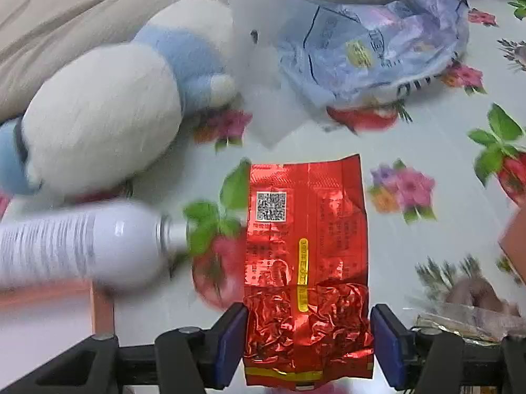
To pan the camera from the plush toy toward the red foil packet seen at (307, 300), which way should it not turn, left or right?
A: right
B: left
B
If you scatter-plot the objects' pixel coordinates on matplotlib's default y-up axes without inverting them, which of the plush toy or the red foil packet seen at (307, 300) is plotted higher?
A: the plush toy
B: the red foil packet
B
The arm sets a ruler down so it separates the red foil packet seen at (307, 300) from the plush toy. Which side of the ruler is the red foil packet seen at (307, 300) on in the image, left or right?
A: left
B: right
B
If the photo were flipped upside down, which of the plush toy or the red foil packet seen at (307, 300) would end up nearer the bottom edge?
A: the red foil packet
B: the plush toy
B
